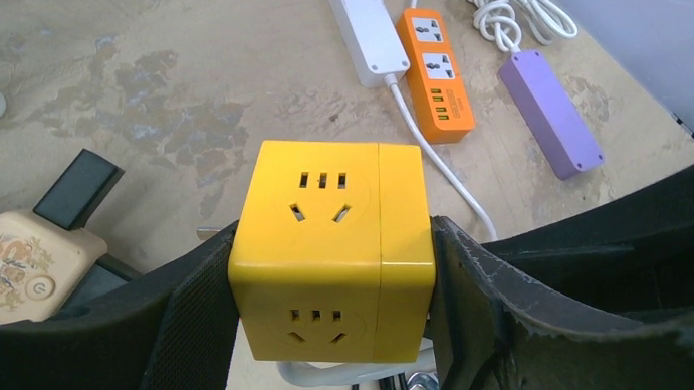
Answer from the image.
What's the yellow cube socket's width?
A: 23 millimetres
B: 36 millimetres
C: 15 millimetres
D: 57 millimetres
D

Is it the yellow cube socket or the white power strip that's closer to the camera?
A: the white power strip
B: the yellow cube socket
B

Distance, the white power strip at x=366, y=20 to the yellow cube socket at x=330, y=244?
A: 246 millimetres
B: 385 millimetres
B

